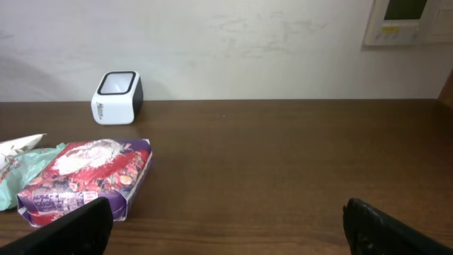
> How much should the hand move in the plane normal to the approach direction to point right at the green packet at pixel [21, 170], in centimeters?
29.1 cm left and 12.0 cm down
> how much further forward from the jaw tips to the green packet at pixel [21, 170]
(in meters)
Roughly 0.195 m
